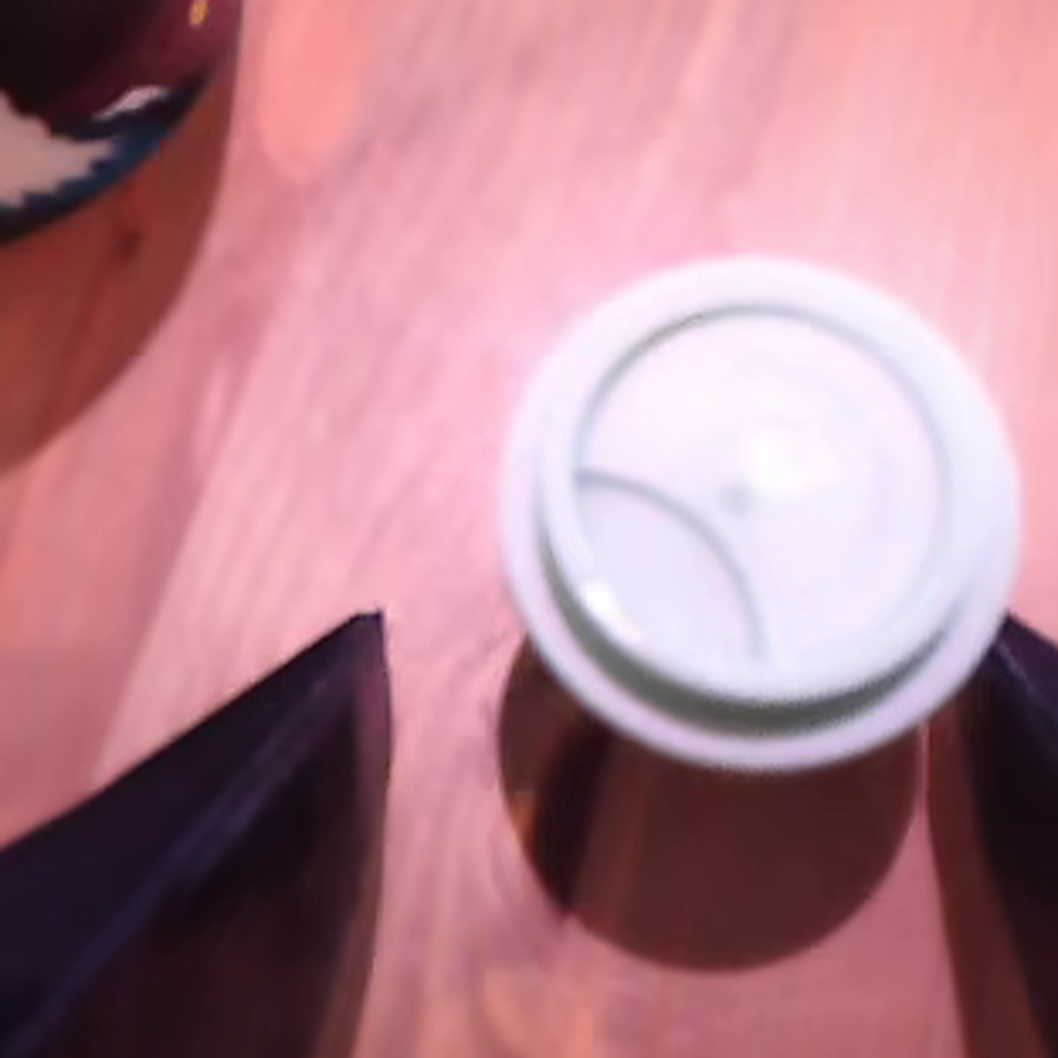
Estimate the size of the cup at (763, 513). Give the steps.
Real span ≈ 3.6 cm
Opposite edges: (503, 513), (1019, 513)
Apparent span = 1019 - 503 = 516 px
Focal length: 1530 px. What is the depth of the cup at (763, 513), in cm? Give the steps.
Distance from the camera = focal length * real span / apparent span = 1530 * 3.6 / 516 = 10.7 cm
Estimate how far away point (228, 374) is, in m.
0.151
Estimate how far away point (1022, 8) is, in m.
0.167
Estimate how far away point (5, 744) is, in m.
0.137
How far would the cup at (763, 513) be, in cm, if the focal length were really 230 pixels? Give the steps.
Distance from the camera = focal length * real span / apparent span = 230 * 3.6 / 516 = 1.6 cm
